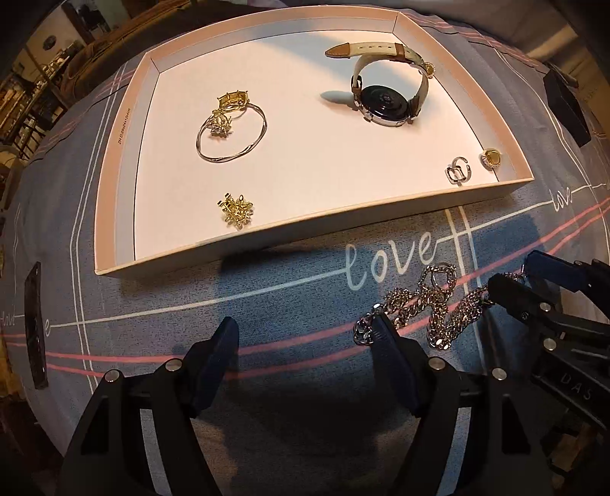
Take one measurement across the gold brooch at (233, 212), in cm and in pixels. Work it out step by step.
Actual size ≈ 1.8 cm
Opposite edges: (224, 222), (246, 199)
Size in the image = √((246 - 224)² + (222 - 199)²) = 32 px
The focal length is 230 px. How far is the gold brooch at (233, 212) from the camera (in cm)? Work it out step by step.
Distance = focal length × actual size / size in the image = 230 × 1.8 / 32 = 12.9 cm
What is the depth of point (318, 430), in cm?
10.7
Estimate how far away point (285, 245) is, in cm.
12.8
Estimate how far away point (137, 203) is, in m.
0.136
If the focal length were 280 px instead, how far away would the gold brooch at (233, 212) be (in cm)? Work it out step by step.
Distance = focal length × actual size / size in the image = 280 × 1.8 / 32 = 15.8 cm
